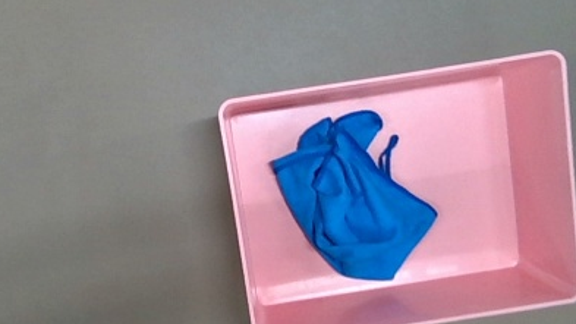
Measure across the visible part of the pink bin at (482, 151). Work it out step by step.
Real size: about 33.8 cm
Edge pixels: (237, 226), (573, 175)
Apparent size = sqrt((573 - 237)^2 + (226 - 175)^2) = 340 px
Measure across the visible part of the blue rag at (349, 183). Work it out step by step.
Real size: about 18.1 cm
Edge pixels: (315, 123), (397, 269)
Apparent size = sqrt((397 - 315)^2 + (269 - 123)^2) = 167 px
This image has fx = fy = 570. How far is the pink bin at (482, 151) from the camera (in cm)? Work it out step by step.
Depth = focal length * real size / apparent size = 570 * 33.8 / 340 = 56.7 cm
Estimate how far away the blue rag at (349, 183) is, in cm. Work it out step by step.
Depth = focal length * real size / apparent size = 570 * 18.1 / 167 = 61.8 cm
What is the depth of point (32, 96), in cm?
60.9
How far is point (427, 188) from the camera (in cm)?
62.7
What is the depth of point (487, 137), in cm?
62.0
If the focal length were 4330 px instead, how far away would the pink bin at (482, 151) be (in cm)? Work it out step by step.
Depth = focal length * real size / apparent size = 4330 * 33.8 / 340 = 430.5 cm
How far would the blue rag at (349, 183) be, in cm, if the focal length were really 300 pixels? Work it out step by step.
Depth = focal length * real size / apparent size = 300 * 18.1 / 167 = 32.5 cm
